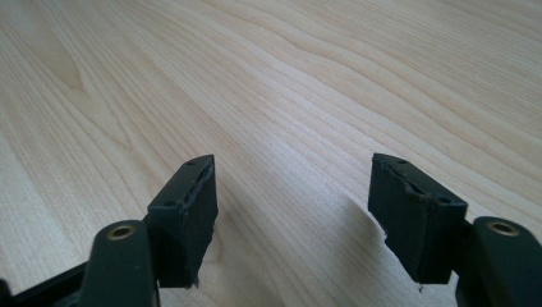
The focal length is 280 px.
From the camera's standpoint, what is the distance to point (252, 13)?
0.601ft

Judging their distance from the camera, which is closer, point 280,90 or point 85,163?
point 85,163

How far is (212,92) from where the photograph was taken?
14.6 cm

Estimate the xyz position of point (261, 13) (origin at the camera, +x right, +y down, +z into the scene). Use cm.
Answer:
(-0.6, -9.2, 18.3)

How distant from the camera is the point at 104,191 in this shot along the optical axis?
0.381 feet

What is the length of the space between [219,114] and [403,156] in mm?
89

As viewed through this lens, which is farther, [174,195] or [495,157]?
[495,157]

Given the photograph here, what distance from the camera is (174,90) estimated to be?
0.481 ft

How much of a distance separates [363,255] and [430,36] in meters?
0.144

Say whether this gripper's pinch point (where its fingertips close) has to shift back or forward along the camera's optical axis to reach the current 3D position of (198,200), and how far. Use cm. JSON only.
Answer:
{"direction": "back", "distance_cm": 4.0}

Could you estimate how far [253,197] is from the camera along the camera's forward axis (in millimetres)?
115

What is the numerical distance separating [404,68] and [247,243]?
0.127 meters

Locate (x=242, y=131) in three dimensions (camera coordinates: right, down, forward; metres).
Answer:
(-0.013, -0.011, 0.132)

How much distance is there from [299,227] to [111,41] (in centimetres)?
15.7

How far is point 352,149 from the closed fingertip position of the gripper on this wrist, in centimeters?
3.3

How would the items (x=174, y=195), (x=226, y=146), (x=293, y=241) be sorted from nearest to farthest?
(x=174, y=195)
(x=293, y=241)
(x=226, y=146)

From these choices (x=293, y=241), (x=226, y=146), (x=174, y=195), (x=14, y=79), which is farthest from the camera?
(x=14, y=79)

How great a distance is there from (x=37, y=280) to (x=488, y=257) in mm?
135

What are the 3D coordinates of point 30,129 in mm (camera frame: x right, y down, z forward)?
(-116, -11, 133)

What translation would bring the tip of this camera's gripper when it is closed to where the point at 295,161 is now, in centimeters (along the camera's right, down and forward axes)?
(0.2, -0.3, 1.1)

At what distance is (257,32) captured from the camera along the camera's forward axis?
6.78 inches

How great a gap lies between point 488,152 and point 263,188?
10.4cm

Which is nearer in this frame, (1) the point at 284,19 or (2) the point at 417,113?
(2) the point at 417,113

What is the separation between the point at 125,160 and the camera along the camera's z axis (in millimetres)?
124

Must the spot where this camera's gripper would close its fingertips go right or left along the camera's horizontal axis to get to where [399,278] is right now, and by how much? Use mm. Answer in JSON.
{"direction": "right", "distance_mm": 37}

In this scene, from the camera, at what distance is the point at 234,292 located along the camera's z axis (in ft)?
0.315

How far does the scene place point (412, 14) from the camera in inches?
7.18
